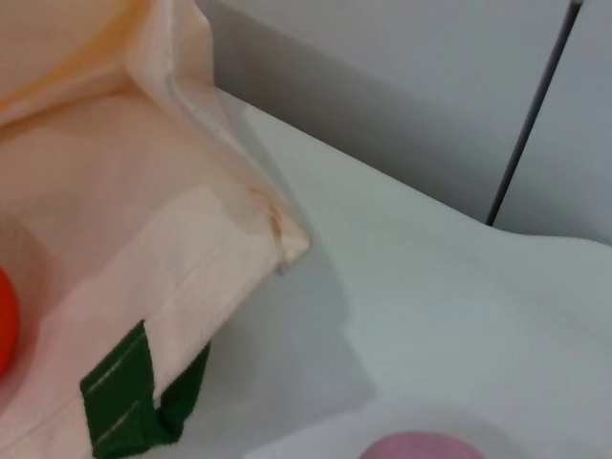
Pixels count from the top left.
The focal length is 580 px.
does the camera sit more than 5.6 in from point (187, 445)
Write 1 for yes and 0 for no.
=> 1
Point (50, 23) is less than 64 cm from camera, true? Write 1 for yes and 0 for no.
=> 1
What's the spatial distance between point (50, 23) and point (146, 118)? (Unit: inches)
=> roughly 2.3 in
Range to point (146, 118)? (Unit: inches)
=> roughly 11.3 in
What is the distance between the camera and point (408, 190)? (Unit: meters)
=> roughly 0.313 m
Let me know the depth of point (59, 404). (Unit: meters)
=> roughly 0.241 m
